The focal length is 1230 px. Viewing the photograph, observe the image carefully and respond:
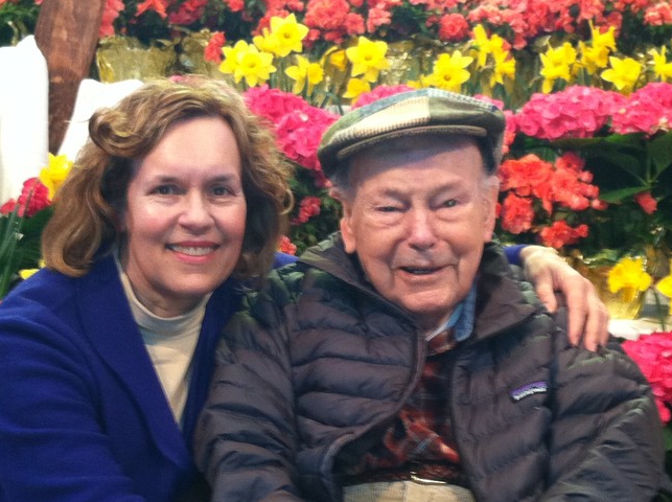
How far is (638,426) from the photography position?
146 centimetres

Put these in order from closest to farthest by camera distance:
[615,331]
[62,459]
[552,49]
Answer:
1. [62,459]
2. [615,331]
3. [552,49]

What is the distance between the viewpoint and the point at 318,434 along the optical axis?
1498 millimetres

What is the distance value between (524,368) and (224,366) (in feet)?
1.22

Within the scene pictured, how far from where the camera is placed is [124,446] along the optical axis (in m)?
1.45

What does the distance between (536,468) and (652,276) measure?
1.06 metres

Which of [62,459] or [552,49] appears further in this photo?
[552,49]

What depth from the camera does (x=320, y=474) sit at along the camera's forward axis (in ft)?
4.81

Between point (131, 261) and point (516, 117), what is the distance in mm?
1069

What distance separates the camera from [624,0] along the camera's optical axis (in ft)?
9.72

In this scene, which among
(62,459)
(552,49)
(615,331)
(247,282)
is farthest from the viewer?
(552,49)

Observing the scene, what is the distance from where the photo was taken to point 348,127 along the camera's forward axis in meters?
1.55

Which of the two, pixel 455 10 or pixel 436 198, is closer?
pixel 436 198

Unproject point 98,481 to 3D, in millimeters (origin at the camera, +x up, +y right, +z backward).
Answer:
(-251, -259, -1338)

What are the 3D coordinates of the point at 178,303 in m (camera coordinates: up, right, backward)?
(-0.07, -0.19, -1.52)

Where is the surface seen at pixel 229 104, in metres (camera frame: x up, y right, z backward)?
(0.18, -0.13, -1.53)

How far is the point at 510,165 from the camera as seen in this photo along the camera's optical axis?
7.63ft

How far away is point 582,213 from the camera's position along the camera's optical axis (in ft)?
7.71

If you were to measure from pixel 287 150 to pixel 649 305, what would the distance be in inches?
36.0

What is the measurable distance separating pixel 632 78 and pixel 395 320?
4.18 feet

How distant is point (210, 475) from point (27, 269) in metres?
0.91

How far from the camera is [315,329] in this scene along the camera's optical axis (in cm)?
156

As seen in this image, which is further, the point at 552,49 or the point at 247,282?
the point at 552,49
